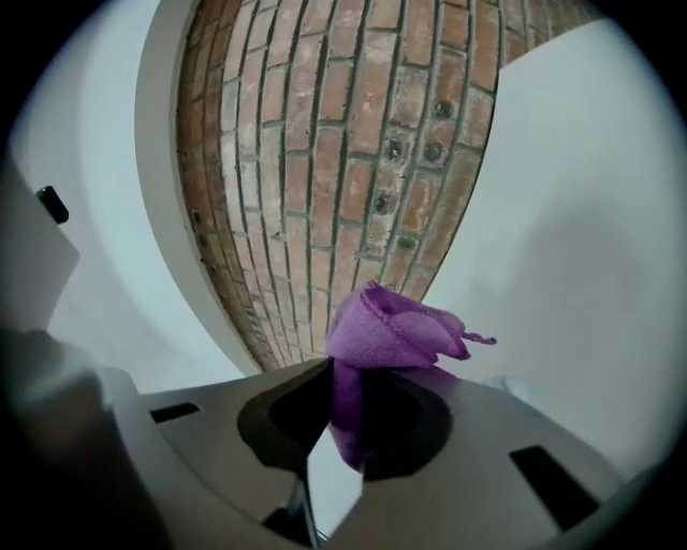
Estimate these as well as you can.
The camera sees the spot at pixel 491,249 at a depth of 189mm.
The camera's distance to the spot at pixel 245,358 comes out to 742mm.
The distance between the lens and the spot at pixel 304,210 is 315mm.
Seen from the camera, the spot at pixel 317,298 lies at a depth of 458mm.
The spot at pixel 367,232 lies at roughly 319mm from the camera.
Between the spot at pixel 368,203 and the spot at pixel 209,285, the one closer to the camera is the spot at pixel 368,203.
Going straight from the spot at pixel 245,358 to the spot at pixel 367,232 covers 906mm.
